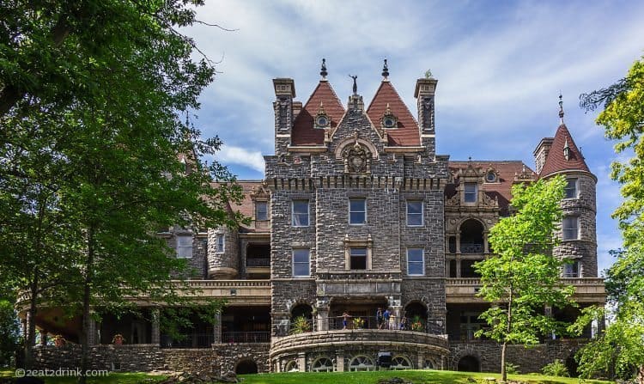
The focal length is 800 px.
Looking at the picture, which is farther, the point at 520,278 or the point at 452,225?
the point at 452,225

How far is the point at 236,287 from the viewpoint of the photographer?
50.4 meters

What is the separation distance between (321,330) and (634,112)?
25.3 m

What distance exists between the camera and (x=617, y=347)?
34.0m

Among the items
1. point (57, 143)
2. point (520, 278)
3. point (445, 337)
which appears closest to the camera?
point (57, 143)

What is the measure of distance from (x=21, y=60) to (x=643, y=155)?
2013 centimetres

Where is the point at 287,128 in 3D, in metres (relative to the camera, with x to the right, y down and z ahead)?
(-2.23, -4.07, 51.59)

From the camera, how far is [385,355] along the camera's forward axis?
1570 inches

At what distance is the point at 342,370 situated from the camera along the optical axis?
1655 inches

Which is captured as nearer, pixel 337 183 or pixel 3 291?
pixel 3 291

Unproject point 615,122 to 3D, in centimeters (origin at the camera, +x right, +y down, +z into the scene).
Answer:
(969, -230, 2661)

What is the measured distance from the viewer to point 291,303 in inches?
1932

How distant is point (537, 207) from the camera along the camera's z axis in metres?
38.6

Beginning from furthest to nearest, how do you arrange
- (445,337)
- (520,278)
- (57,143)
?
(445,337)
(520,278)
(57,143)

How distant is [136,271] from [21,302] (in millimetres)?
15153

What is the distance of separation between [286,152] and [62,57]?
34222 mm

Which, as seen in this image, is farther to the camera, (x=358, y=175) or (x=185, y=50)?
(x=358, y=175)

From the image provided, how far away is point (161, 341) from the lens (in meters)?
51.3

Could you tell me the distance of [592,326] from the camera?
5047 centimetres

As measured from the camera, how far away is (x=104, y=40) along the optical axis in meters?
17.2

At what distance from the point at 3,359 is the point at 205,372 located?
15.4 metres

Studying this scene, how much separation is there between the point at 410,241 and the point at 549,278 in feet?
42.3

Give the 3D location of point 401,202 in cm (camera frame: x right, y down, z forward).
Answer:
(498, 65, 5047)
